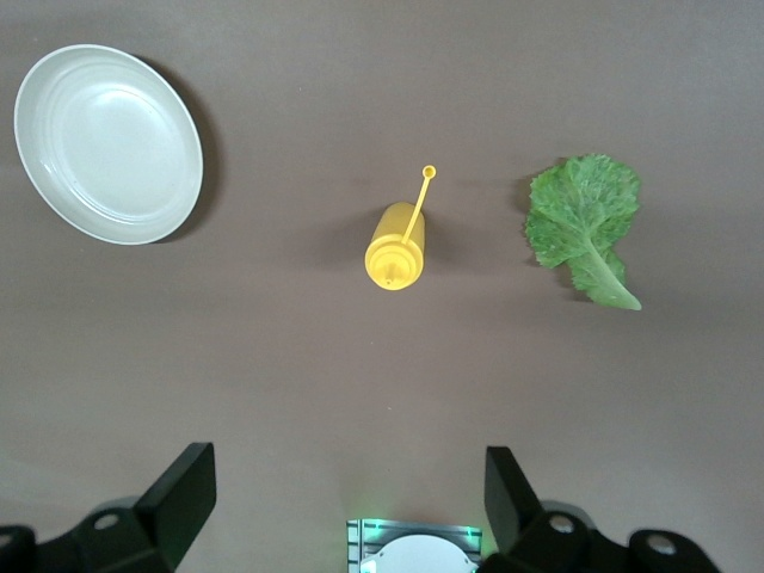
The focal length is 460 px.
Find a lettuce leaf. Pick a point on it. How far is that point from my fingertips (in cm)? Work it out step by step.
Where the fingertips would meet: at (354, 457), depth ≈ 16.4 cm
Lettuce leaf: at (585, 227), depth ≈ 46.4 cm
Ahead = object depth − fingertip depth = 46.4 − 16.4 = 30.0 cm
Right of the fingertips ≈ 21.3 cm
Down from the fingertips ≈ -12.2 cm
Total distance = √(ahead² + right² + down²) = √(30.0² + 21.3² + (-12.2)²) = 38.8 cm
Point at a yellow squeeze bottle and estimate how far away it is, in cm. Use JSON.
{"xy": [393, 254], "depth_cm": 35.9}
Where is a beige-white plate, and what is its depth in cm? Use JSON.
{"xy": [106, 143], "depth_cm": 49.0}
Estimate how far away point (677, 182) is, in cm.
46.5
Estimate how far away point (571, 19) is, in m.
0.420
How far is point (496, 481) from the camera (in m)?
0.133
